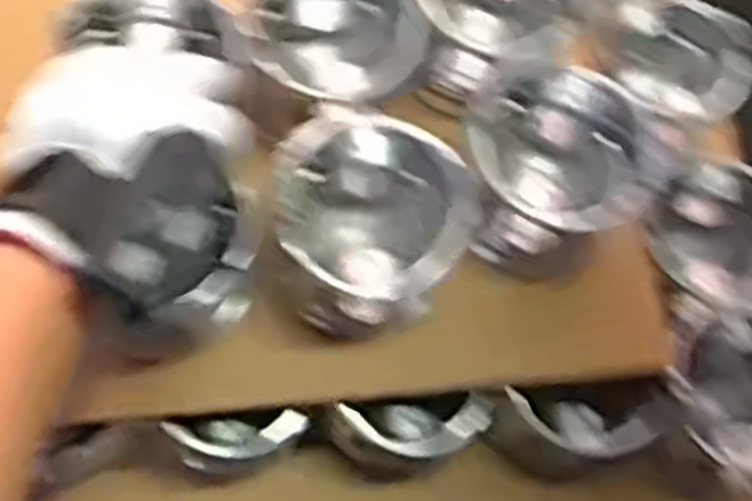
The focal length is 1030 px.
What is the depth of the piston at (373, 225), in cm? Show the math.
Edge pixels: (355, 111), (355, 341)
Physical span ≈ 11.5 cm
Span in the image = 341 - 111 = 230 px
Distance = focal length · physical span / span in the image = 1030 · 11.5 / 230 = 51.5 cm
